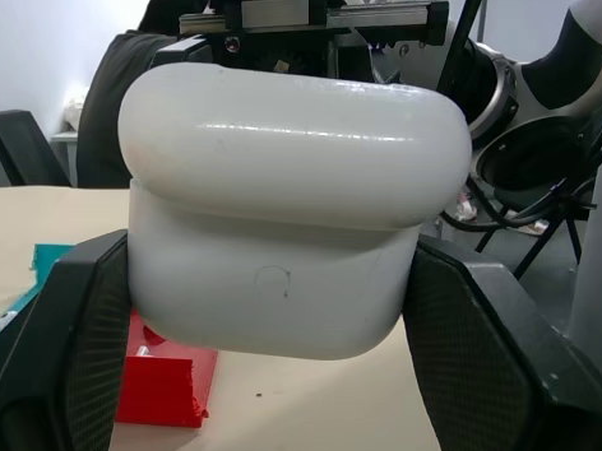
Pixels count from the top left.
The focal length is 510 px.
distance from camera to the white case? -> It's 8.3 cm away.
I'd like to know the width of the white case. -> About 5.0 cm across.
